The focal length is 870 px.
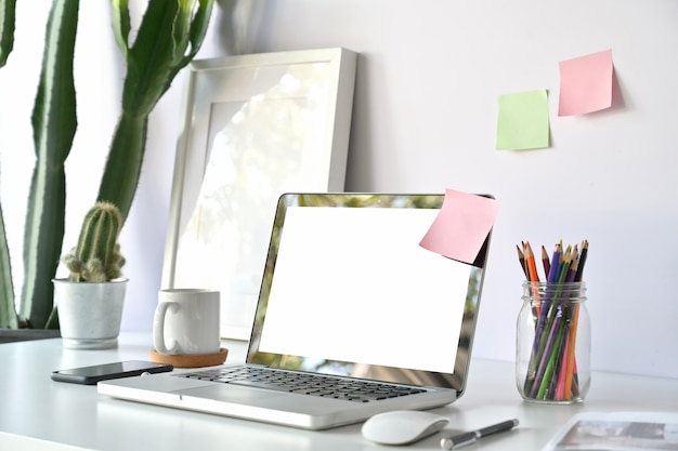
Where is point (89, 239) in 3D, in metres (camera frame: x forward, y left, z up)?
(1.35, 0.39, -0.02)

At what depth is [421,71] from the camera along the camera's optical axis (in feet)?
4.25

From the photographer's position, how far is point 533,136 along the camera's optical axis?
3.89ft

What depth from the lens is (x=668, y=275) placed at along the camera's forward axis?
42.6 inches

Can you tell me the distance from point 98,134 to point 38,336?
444 millimetres

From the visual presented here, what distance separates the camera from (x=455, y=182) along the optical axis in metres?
1.25

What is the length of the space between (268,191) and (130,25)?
44 centimetres

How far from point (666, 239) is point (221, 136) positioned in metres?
0.73

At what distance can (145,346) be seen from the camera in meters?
1.30

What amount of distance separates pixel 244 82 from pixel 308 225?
46 cm

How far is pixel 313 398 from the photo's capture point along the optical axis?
0.81 metres

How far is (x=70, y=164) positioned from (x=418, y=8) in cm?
77

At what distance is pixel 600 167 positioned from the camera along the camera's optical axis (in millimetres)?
1135

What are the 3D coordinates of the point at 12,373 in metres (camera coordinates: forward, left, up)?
(1.02, 0.39, -0.18)

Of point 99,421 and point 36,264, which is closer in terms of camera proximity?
point 99,421

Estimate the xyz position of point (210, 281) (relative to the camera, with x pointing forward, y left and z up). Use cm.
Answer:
(141, 21, -9)

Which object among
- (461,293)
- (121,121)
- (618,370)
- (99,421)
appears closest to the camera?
(99,421)

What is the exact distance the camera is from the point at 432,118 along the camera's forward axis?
4.20 feet

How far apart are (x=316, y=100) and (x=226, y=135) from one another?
7.5 inches

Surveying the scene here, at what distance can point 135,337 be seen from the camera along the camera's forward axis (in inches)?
56.0

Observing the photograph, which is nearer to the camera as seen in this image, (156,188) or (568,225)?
(568,225)

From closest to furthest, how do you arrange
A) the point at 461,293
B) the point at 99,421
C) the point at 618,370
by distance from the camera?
the point at 99,421 < the point at 461,293 < the point at 618,370

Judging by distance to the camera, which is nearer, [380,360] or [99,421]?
[99,421]
